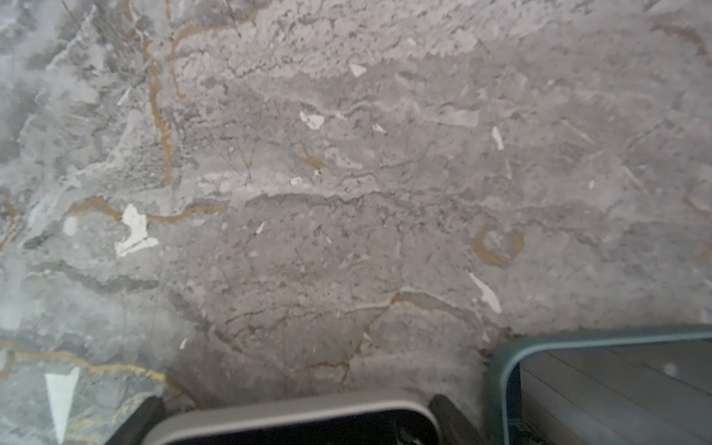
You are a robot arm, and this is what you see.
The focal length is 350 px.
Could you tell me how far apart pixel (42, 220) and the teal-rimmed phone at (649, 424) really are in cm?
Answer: 17.4 cm.
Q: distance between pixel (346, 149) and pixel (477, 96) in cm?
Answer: 4.2 cm.
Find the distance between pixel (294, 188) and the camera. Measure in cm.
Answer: 9.9 cm.
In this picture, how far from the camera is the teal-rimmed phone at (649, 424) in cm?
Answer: 10.7 cm.
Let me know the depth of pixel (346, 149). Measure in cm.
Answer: 10.2 cm.
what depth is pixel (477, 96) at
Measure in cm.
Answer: 11.0 cm.
